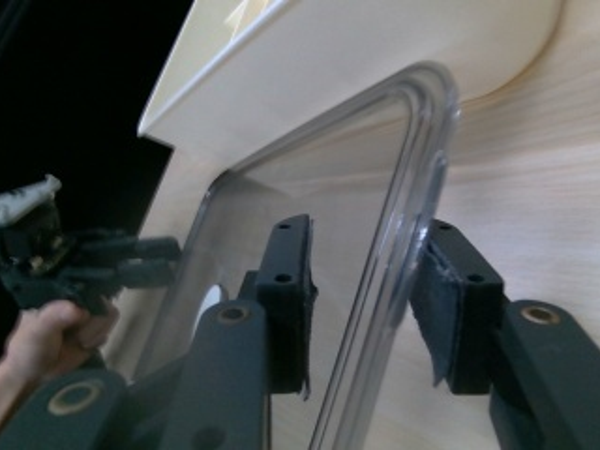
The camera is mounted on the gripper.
- From where this photo was taken, how far away is the spot at pixel (482, 149)? Answer in a sentence.
- The spot at pixel (482, 149) sits about 13.6 centimetres away.
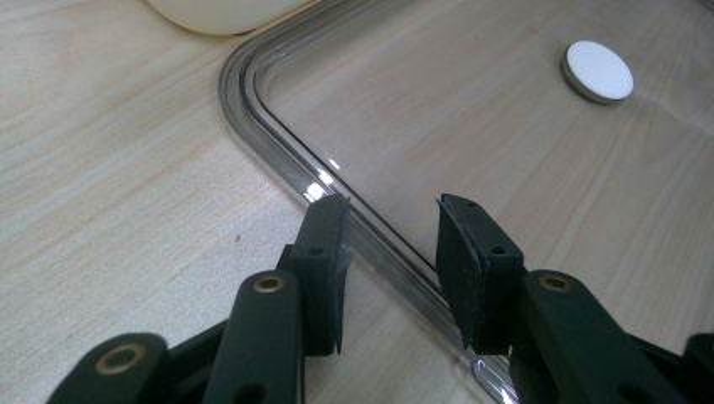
- From where this photo was taken, how far away is the spot at pixel (186, 137)? Answer in a sentence.
- The spot at pixel (186, 137) sits about 11.6 centimetres away.
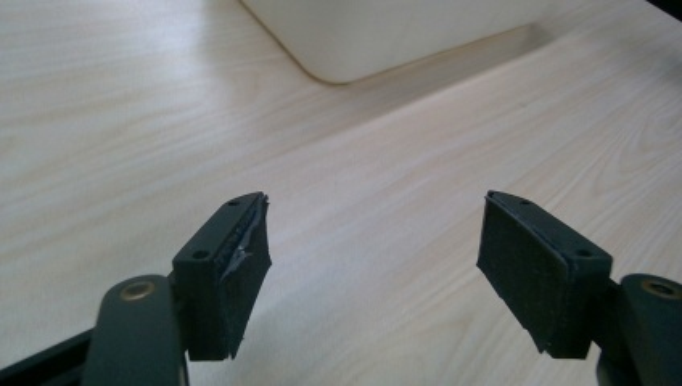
- From where this photo was taken, how far away is the spot at pixel (340, 243)? Answer in a sentence.
- The spot at pixel (340, 243) sits about 16.8 centimetres away.
